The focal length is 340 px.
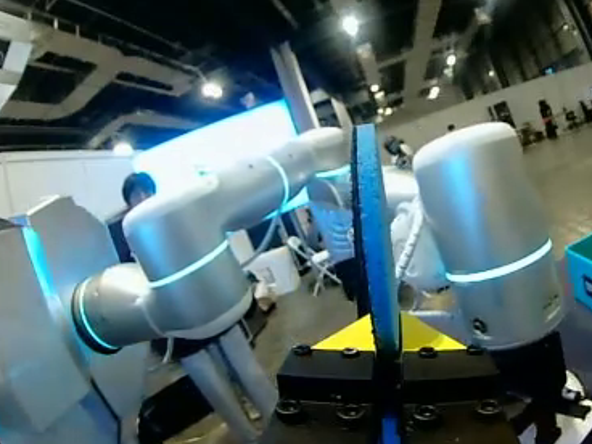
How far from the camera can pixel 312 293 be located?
4411mm

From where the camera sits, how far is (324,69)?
667.6 cm

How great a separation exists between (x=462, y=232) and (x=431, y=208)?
3.4 centimetres

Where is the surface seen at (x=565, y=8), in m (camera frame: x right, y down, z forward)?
(5.511, -4.664, 4.459)

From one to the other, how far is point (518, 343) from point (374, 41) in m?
7.45

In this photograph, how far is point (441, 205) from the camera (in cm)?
24.6

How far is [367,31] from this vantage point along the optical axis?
633.9cm

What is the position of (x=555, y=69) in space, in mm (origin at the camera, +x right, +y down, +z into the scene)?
(5540, -3365, 5252)

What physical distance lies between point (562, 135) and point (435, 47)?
3518mm

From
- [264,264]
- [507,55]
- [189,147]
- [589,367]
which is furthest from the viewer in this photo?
[507,55]

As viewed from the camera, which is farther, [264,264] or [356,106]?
[356,106]

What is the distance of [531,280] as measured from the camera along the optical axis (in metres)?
0.21

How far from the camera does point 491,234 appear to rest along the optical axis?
0.723ft

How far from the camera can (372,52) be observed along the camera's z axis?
6.43 metres

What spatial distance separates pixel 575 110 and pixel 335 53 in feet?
18.08

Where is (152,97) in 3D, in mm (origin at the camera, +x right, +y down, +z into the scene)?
(-2852, -2189, 5709)

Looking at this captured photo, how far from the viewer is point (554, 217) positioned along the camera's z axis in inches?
111.37

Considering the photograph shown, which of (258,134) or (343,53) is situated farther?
(343,53)

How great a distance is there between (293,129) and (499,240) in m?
1.83

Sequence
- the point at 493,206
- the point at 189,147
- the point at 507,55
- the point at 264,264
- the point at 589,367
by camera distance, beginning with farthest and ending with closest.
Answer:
the point at 507,55, the point at 264,264, the point at 189,147, the point at 589,367, the point at 493,206

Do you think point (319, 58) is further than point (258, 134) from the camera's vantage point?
Yes

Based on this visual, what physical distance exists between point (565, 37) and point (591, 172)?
4.05m

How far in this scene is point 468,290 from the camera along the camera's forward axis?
245mm
